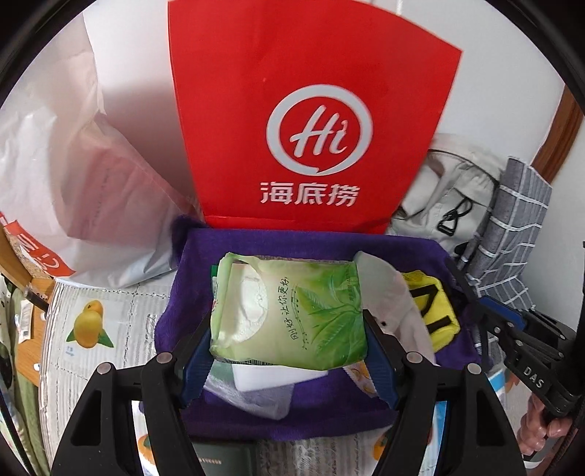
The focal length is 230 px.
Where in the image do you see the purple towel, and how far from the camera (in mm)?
(256, 242), 247 mm

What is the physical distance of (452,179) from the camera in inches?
8.25

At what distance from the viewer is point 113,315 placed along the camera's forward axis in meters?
0.201

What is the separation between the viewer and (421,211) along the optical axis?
0.265m

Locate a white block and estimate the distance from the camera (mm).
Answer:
(271, 377), 162 mm

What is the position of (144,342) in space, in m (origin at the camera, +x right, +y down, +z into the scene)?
(-0.158, 0.096, 0.195)

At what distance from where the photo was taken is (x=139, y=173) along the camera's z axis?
0.169 meters

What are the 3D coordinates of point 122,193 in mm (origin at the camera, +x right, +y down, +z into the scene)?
(-145, -53, 152)

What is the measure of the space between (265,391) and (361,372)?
3.75 inches

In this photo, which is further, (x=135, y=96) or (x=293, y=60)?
(x=135, y=96)

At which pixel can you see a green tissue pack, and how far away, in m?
[293,315], 0.099 m

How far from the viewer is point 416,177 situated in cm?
24.6

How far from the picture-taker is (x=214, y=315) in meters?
0.095

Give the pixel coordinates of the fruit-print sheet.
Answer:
[88, 322]

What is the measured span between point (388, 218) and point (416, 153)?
9.2 cm

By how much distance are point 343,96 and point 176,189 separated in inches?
8.28

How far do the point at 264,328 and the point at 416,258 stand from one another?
253 mm

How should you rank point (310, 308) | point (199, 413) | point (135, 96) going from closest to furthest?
point (310, 308)
point (199, 413)
point (135, 96)

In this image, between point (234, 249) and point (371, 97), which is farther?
point (234, 249)

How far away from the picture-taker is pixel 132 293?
22.1 cm

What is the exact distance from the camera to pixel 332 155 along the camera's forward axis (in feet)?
0.579
